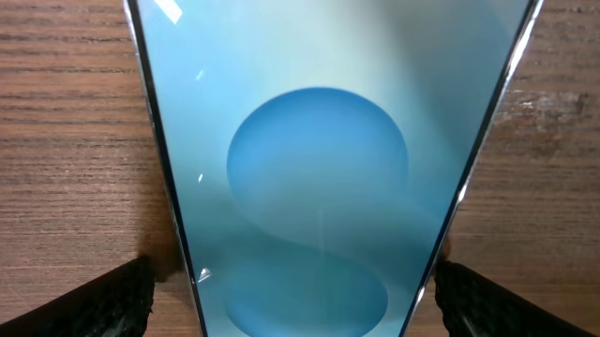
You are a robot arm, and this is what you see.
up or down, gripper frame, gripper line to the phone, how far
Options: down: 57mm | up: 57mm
up: 57mm
